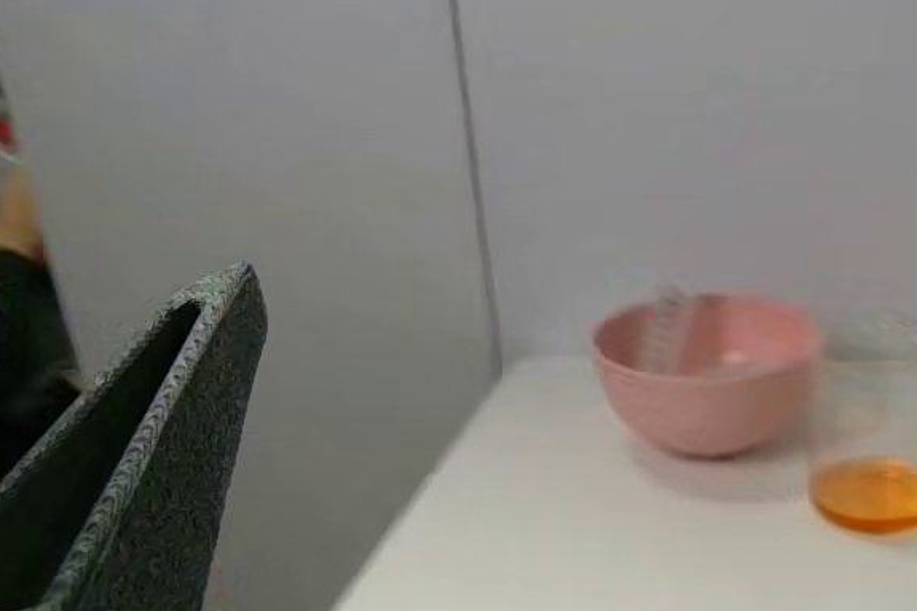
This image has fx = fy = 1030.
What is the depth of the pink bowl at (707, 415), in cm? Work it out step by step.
Physical size ≈ 12.9 cm
Edge pixels: (600, 376), (812, 376)
Size in the image = 812 - 600 = 212 px
Depth = focal length * physical size / size in the image = 1030 * 12.9 / 212 = 62.7 cm
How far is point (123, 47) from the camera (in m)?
0.813
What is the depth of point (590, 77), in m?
0.751
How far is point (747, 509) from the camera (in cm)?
60.1
